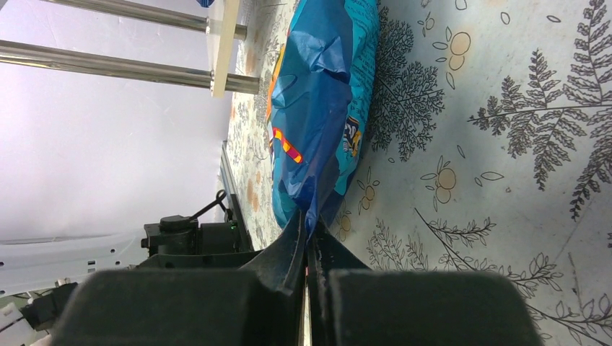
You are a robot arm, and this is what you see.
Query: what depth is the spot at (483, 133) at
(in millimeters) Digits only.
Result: 125
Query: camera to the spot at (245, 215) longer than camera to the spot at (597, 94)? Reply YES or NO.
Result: YES
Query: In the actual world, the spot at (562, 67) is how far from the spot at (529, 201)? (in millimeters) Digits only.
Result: 45
